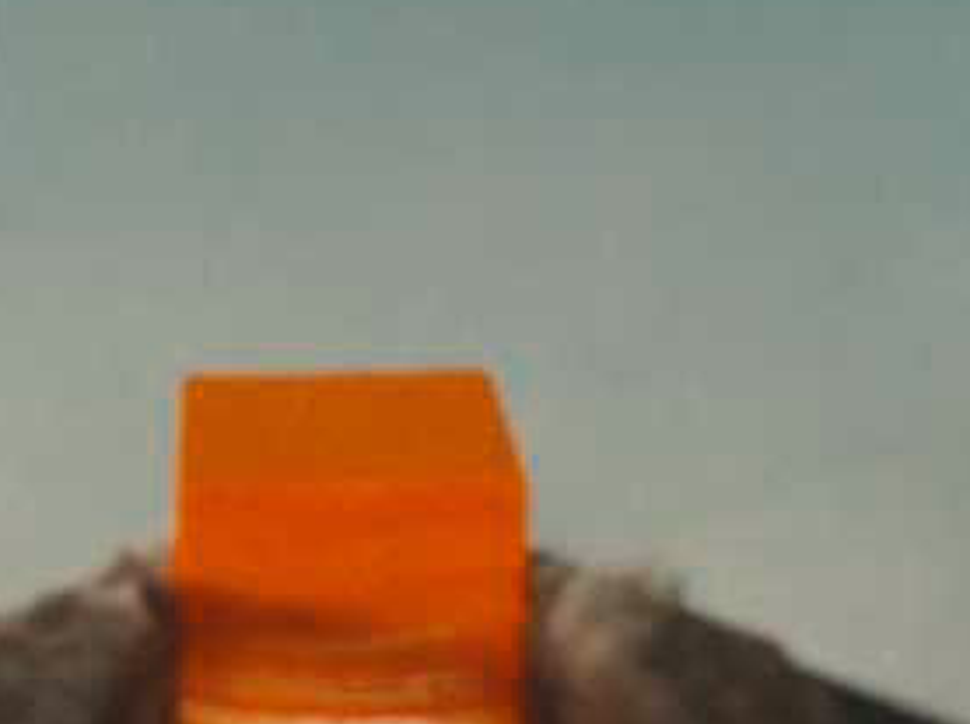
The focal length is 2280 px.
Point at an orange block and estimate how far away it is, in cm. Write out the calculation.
Pixel: (348, 505)
Opposite edges: (176, 586), (523, 580)
Span in the image = √((523 − 176)² + (586 − 580)²) = 347 px
Real span ≈ 2.2 cm
Distance = focal length × real span / span in the image = 2280 × 2.2 / 347 = 14.5 cm
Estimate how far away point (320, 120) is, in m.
0.302
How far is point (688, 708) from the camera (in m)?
0.114
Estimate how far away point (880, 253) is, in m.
0.309
